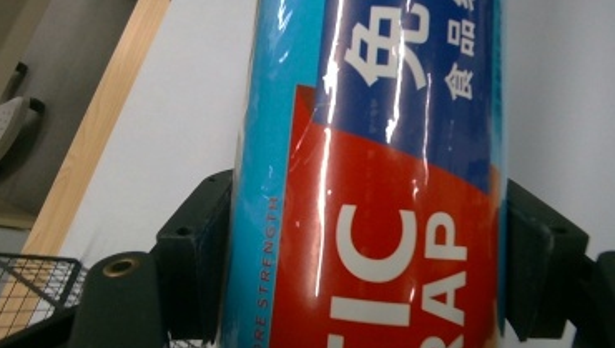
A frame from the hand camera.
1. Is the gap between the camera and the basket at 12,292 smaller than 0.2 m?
No
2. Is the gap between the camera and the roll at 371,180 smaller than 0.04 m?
No
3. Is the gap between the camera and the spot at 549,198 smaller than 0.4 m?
Yes
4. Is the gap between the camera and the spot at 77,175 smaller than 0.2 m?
No
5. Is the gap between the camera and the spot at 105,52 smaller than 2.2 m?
Yes
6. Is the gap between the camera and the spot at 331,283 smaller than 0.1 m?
Yes
